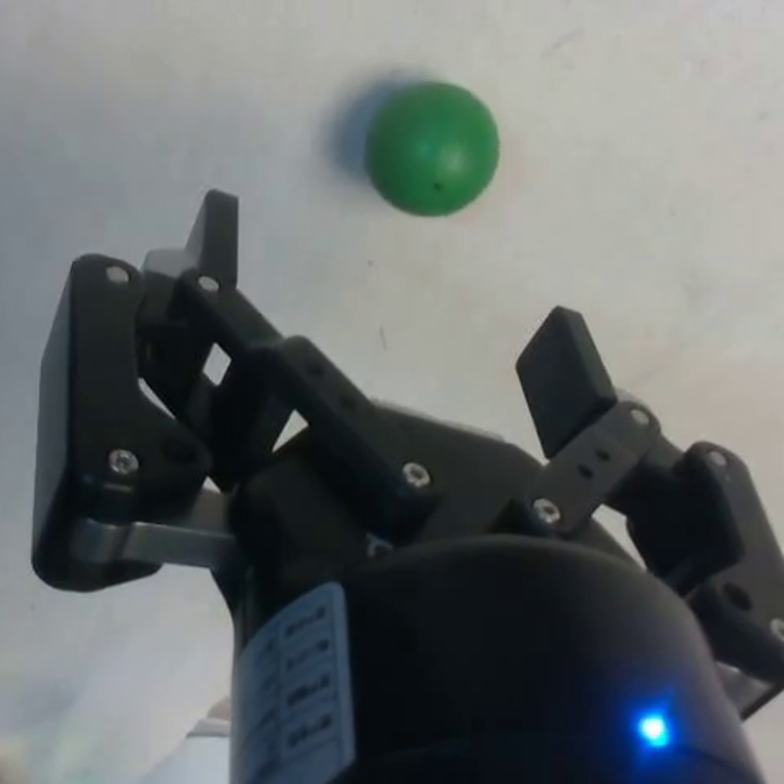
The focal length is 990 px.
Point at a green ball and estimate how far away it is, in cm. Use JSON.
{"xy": [433, 147], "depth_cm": 31.9}
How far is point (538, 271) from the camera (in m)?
0.392
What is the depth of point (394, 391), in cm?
42.6
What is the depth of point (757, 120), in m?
0.357
